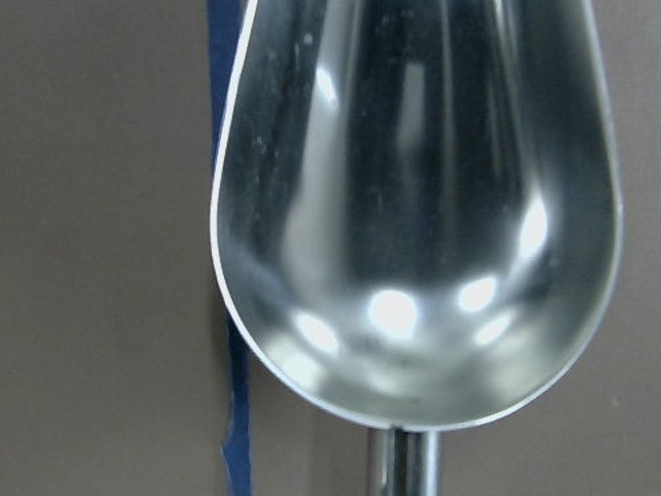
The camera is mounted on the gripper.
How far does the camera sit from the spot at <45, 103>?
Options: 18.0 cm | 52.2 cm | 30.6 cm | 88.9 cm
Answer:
18.0 cm
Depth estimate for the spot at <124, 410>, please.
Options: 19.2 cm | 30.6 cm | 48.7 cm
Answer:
19.2 cm
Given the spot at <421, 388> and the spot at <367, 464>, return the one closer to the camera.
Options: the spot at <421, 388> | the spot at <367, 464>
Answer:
the spot at <421, 388>
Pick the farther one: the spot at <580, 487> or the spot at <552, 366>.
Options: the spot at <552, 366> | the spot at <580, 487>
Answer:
the spot at <580, 487>
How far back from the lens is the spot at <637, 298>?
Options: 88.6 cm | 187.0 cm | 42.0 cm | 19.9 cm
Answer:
19.9 cm
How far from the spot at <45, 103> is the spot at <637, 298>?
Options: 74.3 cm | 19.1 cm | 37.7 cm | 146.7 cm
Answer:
19.1 cm
